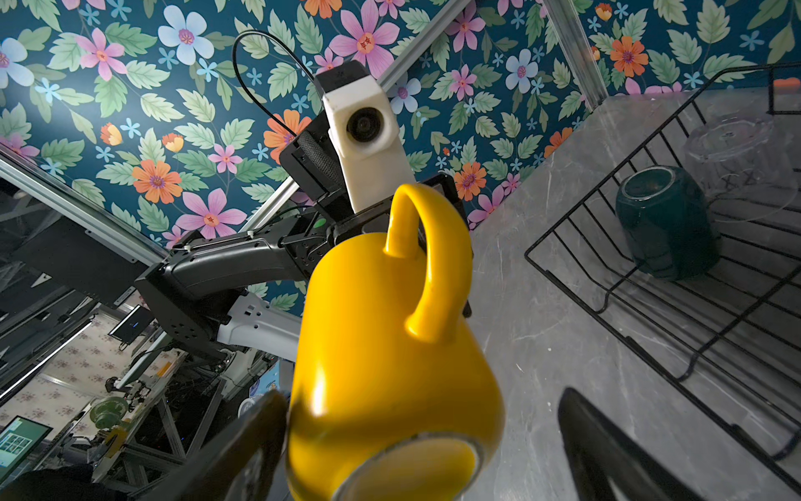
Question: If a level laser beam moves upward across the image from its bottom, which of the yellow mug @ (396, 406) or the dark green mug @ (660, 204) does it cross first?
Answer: the yellow mug

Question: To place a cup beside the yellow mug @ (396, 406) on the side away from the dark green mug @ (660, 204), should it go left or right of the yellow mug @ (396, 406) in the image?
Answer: left

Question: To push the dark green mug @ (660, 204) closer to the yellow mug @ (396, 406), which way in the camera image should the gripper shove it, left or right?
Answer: left

